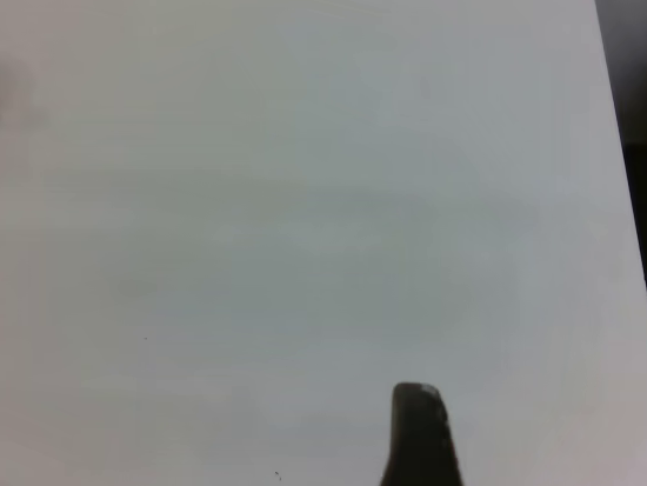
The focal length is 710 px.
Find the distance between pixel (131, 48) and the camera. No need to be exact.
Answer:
Pixel (131, 48) sits about 60 cm away.
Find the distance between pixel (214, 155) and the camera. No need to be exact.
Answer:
Pixel (214, 155) sits about 55 cm away.
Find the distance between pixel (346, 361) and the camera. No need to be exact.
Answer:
Pixel (346, 361) sits about 48 cm away.
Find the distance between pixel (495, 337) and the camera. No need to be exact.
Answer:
Pixel (495, 337) sits about 50 cm away.
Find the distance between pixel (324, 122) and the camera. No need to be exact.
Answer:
Pixel (324, 122) sits about 57 cm away.
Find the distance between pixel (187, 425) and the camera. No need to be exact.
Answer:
Pixel (187, 425) sits about 46 cm away.
